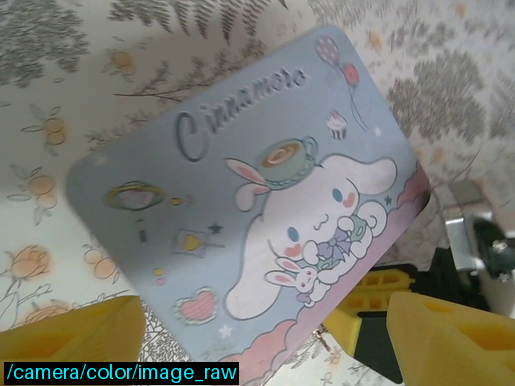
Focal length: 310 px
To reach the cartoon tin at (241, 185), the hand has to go left.
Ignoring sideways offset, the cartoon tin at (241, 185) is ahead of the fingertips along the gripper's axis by 6.7 centimeters.
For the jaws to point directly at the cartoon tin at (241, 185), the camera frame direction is up.
